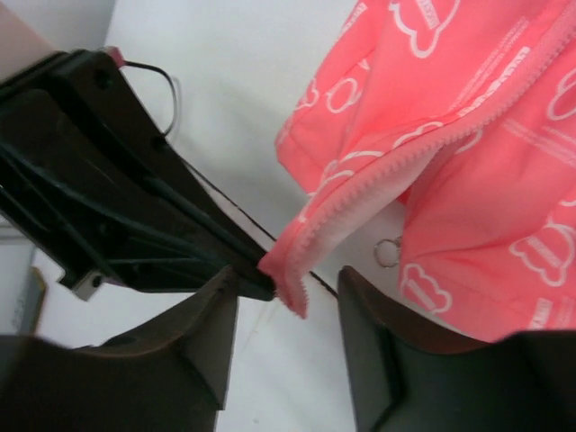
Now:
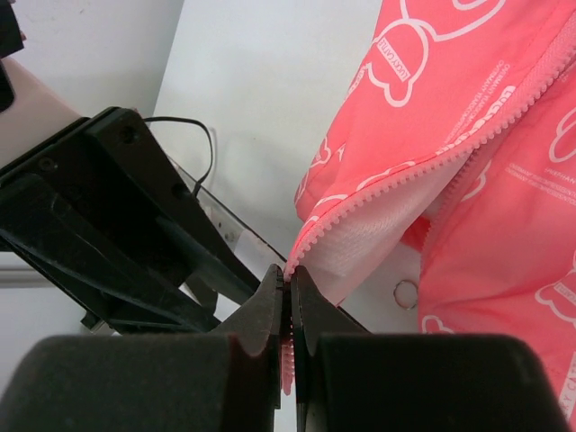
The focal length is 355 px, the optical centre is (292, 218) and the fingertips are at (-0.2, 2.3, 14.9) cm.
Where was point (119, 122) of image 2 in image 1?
[91, 65]
